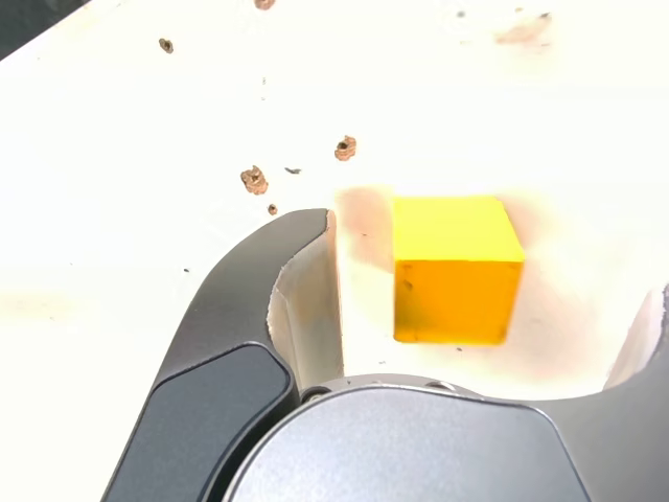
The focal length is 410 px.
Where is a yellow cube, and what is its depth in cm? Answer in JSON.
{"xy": [456, 246], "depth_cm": 13.3}
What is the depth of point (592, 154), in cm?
14.2
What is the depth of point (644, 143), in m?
0.137
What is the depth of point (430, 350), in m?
0.212
